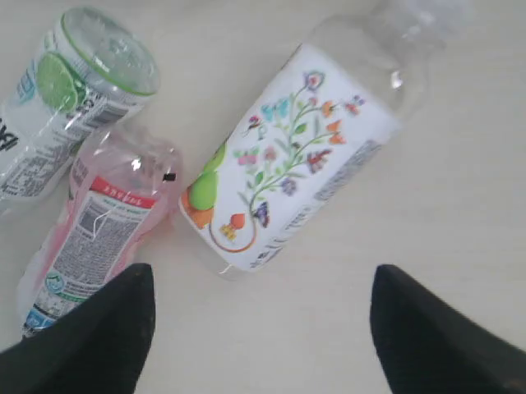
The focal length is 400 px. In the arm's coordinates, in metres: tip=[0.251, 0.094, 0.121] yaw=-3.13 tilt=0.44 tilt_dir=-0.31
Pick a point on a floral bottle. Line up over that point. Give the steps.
Floral bottle: pixel (340, 98)
Spot straight below the gripper: (350, 191)
Offset right in the image ≈ 0.003 m
Offset up in the image ≈ 0.055 m
Image right, in the arm's axes = (cos(yaw), sin(yaw)) = (cos(-3.13), sin(-3.13)) = (-1.000, -0.012)
Image up, in the arm's axes = (-sin(yaw), cos(yaw)) = (0.012, -1.000)
Move = offset right * image right + offset up * image up = 0.003 * (-1.000, -0.012) + 0.055 * (0.012, -1.000) = (-0.002, -0.055) m
Goal = tip + move = (0.251, 0.094) + (-0.002, -0.055) = (0.249, 0.039) m
Length of the move = sqrt((-0.002)^2 + (-0.055)^2) = 0.055 m
Already lined up (within 0.02 m)? 0.055 >= 0.02, so no
